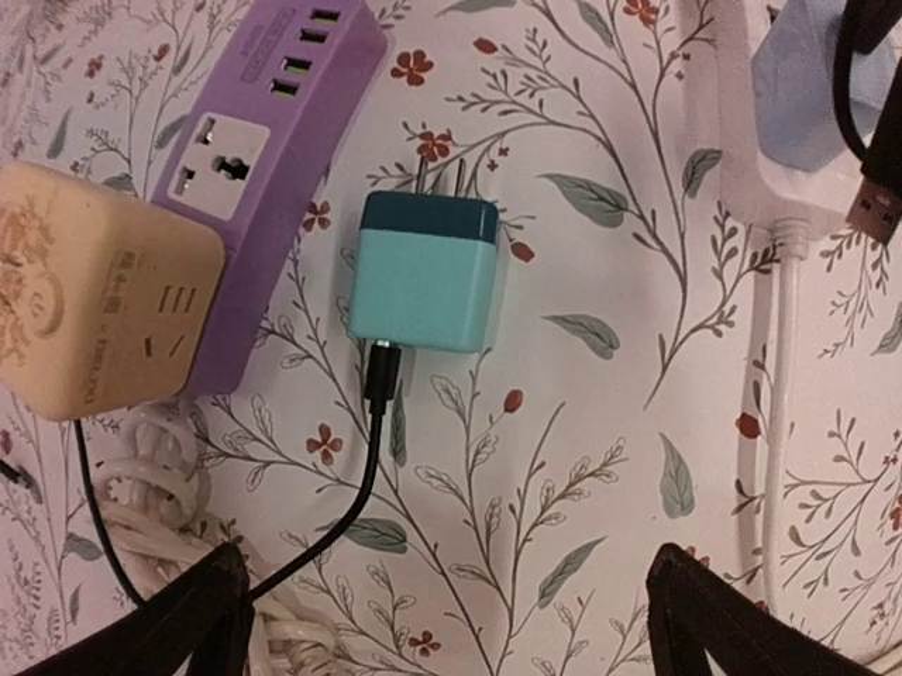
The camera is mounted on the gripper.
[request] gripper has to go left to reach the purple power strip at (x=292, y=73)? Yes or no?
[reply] yes
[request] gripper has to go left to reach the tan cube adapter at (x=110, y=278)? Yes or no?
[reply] yes
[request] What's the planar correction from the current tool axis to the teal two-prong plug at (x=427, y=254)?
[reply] 6 mm left, then 50 mm up
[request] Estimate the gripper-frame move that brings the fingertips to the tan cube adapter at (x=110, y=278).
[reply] 76 mm left, then 60 mm up, then 24 mm forward
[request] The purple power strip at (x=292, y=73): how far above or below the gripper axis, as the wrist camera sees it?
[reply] 106 mm up
